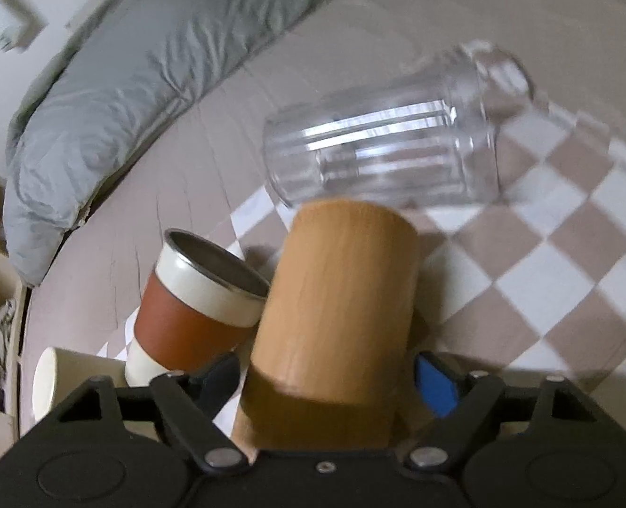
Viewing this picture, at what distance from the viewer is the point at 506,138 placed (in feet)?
0.635

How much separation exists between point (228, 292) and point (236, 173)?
33.2 centimetres

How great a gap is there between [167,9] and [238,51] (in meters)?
0.232

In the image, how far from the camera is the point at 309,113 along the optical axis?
0.617 ft

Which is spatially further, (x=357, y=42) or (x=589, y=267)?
(x=357, y=42)

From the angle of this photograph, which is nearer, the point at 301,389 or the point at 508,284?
the point at 301,389

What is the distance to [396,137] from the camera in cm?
16.3

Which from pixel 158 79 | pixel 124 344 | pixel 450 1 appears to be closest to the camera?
pixel 124 344

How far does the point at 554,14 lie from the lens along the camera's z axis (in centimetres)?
31.4

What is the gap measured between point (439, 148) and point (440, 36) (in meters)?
0.371

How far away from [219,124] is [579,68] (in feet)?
1.852

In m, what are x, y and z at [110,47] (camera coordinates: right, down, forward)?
(-0.510, -0.521, 0.657)

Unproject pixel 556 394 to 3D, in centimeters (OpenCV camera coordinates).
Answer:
(6.4, 3.7, 7.1)

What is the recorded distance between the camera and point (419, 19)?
1.464ft

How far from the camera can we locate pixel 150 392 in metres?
0.083

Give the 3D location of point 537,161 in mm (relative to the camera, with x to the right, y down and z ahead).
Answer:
(135, -58, 176)

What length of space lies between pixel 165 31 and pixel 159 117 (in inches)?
8.35

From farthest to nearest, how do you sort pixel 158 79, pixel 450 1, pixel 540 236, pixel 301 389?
1. pixel 158 79
2. pixel 450 1
3. pixel 540 236
4. pixel 301 389

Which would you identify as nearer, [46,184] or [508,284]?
[508,284]

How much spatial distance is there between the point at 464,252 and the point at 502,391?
0.367 ft

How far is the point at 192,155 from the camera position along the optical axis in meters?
0.582

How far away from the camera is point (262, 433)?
0.108m

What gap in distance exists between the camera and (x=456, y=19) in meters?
0.403
